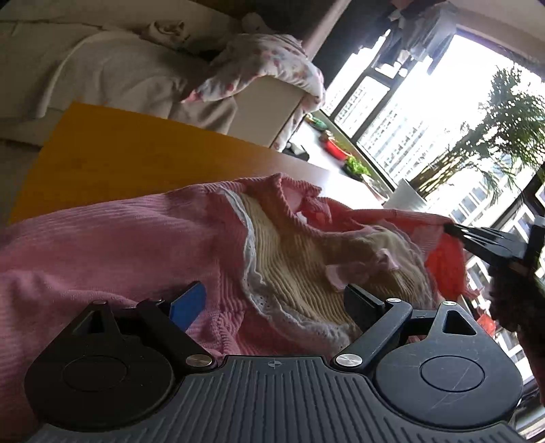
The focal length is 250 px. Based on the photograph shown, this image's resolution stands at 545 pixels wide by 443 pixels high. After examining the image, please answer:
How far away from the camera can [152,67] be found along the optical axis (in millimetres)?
641

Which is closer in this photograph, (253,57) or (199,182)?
(199,182)

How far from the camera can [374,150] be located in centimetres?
270.4

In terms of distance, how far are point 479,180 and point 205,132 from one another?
222.6 centimetres

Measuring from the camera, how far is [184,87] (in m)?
0.68

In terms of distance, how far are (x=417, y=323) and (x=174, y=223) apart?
0.14 metres

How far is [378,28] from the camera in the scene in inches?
72.99

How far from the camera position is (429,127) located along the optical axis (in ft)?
6.78

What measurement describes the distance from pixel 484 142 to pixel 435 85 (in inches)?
33.84

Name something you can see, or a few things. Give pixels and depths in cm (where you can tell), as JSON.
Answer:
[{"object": "yellow wooden table", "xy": [112, 150], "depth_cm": 20.2}, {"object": "cream ribbed panel", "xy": [286, 252]}]

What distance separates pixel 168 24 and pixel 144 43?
19.4 centimetres

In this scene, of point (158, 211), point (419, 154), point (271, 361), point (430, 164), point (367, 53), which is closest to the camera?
point (271, 361)

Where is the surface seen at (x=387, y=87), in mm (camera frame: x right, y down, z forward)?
(1373, -1661, 2527)

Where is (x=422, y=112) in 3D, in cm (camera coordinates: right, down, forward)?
(154.1, -116.1, 212.5)

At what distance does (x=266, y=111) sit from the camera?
823 millimetres

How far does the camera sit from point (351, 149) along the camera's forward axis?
282.6cm

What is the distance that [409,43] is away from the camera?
1.60 meters

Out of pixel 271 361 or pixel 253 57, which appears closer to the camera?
pixel 271 361
